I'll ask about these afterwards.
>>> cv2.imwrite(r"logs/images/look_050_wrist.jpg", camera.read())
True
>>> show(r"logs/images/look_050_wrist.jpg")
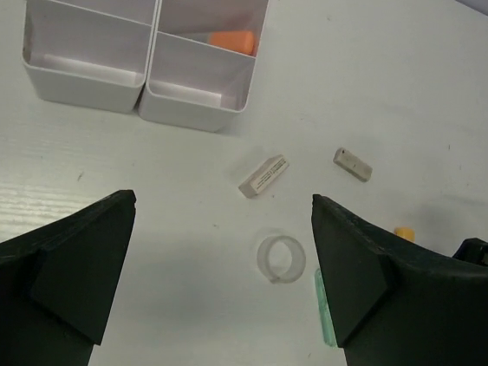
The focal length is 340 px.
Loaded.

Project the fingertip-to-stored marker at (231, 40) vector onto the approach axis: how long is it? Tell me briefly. 20.6 centimeters from the fingertips.
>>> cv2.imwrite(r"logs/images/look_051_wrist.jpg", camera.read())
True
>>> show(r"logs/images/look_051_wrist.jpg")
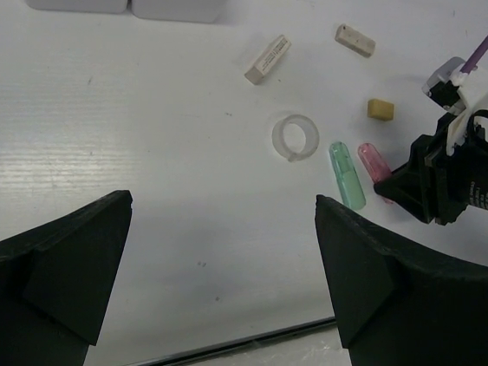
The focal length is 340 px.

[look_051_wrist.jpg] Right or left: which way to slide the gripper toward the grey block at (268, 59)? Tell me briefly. Right, judging by the image.
